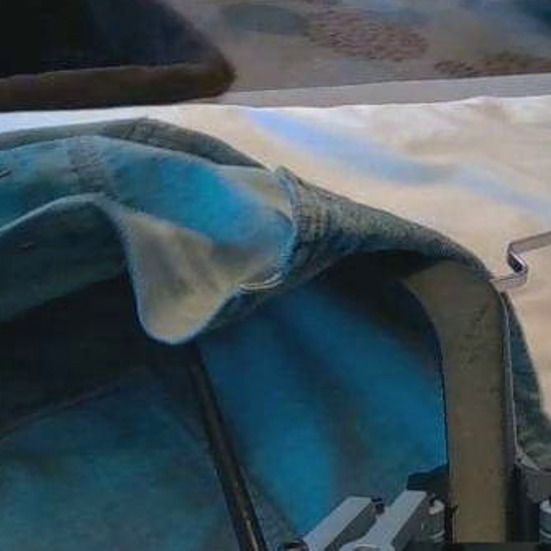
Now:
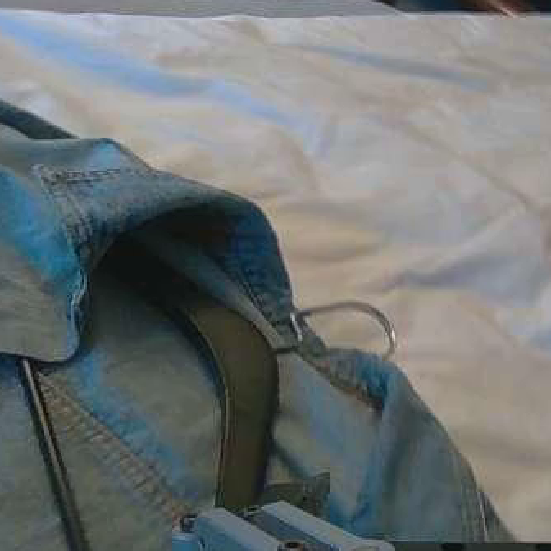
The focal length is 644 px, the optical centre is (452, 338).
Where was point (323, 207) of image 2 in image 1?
out of view
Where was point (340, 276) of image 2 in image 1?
out of view
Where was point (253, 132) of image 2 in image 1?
[500, 220]
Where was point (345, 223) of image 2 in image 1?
out of view
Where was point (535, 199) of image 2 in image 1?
out of view
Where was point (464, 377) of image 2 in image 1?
out of view
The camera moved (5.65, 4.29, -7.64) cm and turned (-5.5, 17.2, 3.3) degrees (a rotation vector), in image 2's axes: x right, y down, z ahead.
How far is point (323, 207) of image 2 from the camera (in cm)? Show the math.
Match in image 1: out of view, so can't triangulate
Depth ≈ 56.4 cm
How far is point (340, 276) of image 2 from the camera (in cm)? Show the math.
Match in image 1: out of view, so can't triangulate
Depth ≈ 52.6 cm
